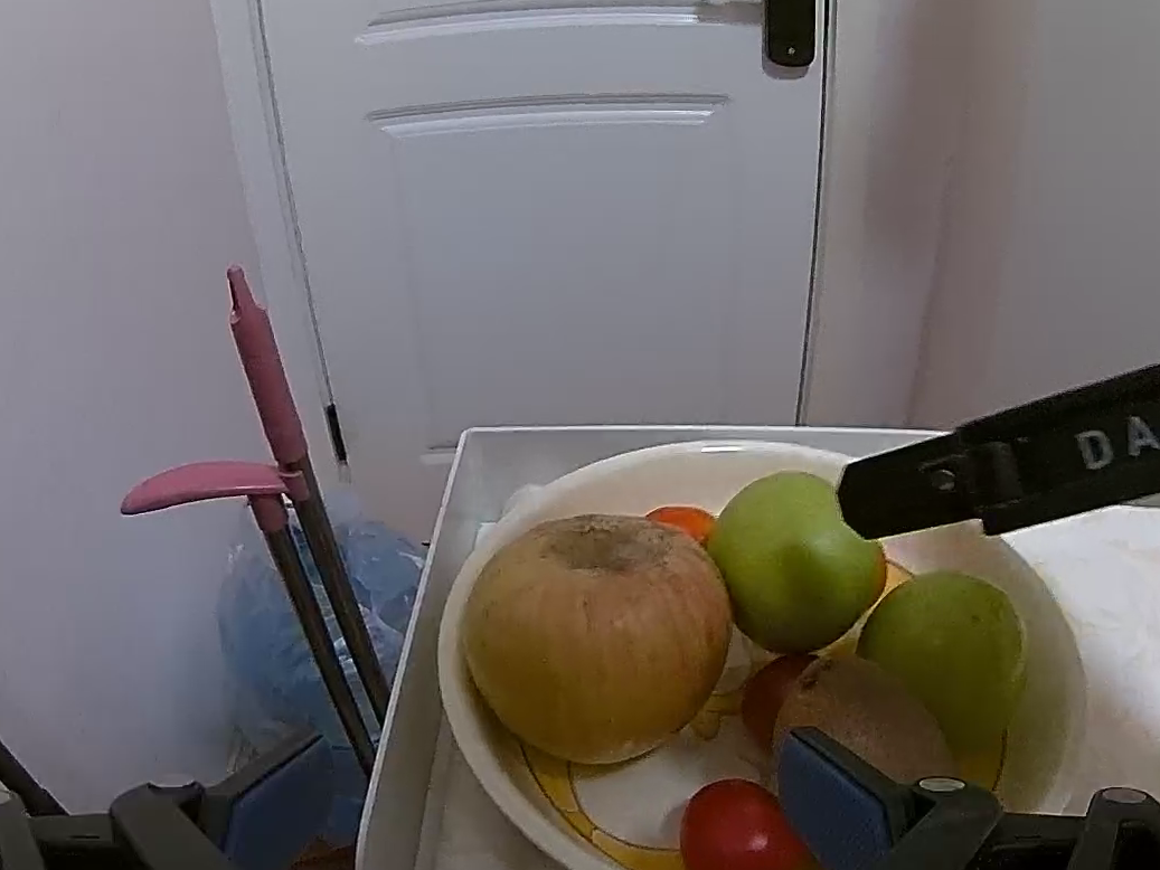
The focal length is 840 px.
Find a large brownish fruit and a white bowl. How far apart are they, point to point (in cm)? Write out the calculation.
Large brownish fruit: pixel (595, 624), depth ≈ 20.5 cm
White bowl: pixel (700, 472), depth ≈ 31.8 cm
Gap across the image ≈ 6.7 cm
Depth gap = 31.8 − 20.5 = 11.3 cm
Distance = √(gap across the image² + depth gap²) = √(6.7² + 11.3²) = 13.1 cm
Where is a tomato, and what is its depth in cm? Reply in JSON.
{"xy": [737, 841], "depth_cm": 19.3}
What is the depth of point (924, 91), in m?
0.944
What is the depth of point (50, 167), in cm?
64.2
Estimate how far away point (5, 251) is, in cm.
59.6
